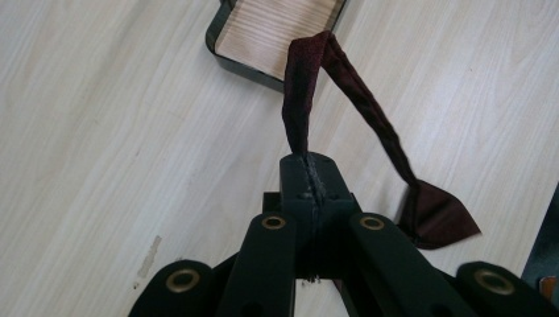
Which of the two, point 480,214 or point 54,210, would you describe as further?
point 54,210

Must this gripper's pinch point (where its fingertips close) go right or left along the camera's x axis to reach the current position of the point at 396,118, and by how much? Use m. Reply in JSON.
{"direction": "right", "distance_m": 0.094}

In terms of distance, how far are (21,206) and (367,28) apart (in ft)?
1.192

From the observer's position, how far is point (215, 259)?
0.248m

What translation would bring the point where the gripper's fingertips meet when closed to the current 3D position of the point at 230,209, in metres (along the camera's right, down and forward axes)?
(-0.053, 0.037, 0.139)

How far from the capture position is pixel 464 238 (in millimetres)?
239

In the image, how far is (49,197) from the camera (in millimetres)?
264

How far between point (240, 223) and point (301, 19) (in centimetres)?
19.4

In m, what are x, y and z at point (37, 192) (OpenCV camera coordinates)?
(-0.227, 0.031, 0.266)

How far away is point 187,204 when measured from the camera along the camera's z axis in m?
0.255

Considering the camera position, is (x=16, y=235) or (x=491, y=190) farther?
(x=16, y=235)

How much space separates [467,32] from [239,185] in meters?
0.250

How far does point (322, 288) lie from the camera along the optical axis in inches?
9.45

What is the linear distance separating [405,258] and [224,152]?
0.705ft

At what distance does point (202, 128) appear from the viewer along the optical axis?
0.263m

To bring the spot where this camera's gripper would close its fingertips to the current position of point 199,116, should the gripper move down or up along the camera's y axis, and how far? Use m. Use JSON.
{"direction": "up", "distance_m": 0.046}

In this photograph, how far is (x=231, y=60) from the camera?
0.788 feet

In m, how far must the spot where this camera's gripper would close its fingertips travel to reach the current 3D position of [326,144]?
0.146

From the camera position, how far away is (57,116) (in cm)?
27.3

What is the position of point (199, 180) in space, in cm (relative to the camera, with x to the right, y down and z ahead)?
(-7.2, 1.9, 25.7)

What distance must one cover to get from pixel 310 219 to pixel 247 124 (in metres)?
0.189

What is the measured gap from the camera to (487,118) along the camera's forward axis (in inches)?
9.82

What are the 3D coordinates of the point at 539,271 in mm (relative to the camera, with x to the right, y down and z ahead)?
(215, 93, 235)

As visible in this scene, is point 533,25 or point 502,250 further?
point 533,25

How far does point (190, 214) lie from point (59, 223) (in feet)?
0.405
